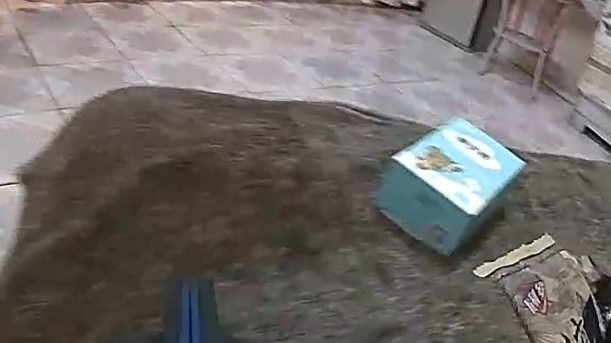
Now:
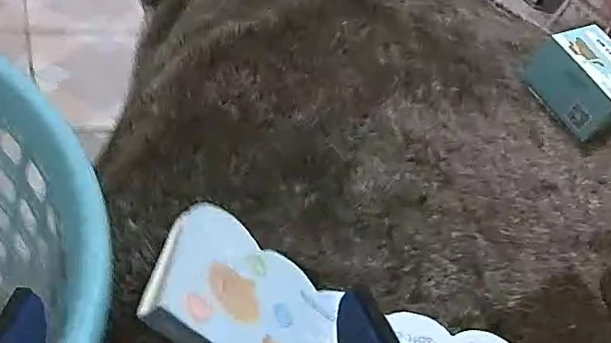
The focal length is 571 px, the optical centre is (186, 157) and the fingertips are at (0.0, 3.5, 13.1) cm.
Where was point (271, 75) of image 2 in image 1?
[75, 290]
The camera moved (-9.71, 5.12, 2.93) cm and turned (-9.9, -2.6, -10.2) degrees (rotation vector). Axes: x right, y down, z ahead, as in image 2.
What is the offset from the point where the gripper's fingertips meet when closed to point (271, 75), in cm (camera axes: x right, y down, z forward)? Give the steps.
Match in image 1: (75, 290)
Lens distortion: small
Without the rotation = (75, 290) rotated by (9.9, 2.6, 10.2) degrees = (91, 170)
Shift in x = 91 − 271 = -180 px
Pixels from centre = 91 − 186 = -95 px
Depth = (focal length × move right − pixels from centre × move ahead) / shift = (571 × (-9.71) − (-95) × 2.93) / (-180) = (-5544.41 − (-278.35)) / (-180) = -5266.06 / (-180) = 29.3 cm
Right of the camera = (x − centre x) × depth / focal length = (271 − 186) × 29.3 / 571 = 4.4 cm
Down from the camera = (y − centre y) × depth / focal length = (75 − 157) × 29.3 / 571 = -4.2 cm
Offset = (right, down, depth) − fingertips = (4.4, -4.2, 29.3) − (0.0, 3.5, 13.1) = (4.4, -7.7, 16.2) cm
Between the fingers? no
